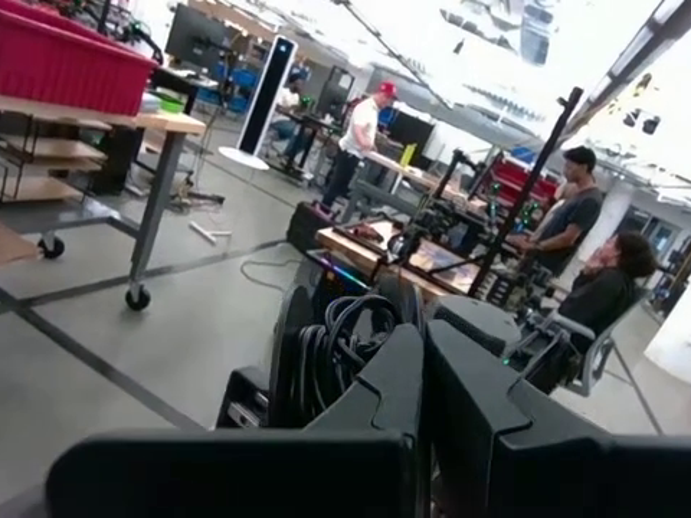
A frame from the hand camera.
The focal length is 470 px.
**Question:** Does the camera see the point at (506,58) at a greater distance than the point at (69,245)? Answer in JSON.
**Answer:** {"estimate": true}

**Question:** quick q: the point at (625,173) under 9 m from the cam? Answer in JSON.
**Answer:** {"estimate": true}

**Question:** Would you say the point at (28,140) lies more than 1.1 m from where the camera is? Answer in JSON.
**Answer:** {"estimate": true}

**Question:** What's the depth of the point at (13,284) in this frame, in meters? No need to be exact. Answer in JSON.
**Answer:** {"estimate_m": 2.2}

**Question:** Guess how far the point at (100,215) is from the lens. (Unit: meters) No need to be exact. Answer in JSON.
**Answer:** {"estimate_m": 2.3}

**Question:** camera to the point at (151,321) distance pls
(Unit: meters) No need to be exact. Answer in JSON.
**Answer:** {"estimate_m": 2.4}

